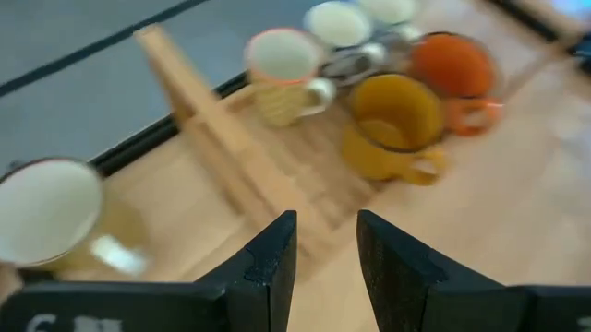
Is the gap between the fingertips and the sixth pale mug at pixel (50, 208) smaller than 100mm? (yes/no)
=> no
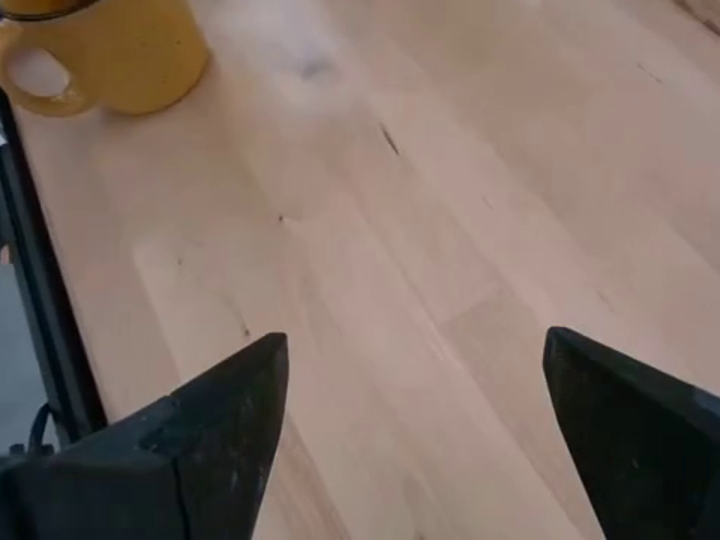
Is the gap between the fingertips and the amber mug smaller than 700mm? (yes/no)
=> yes
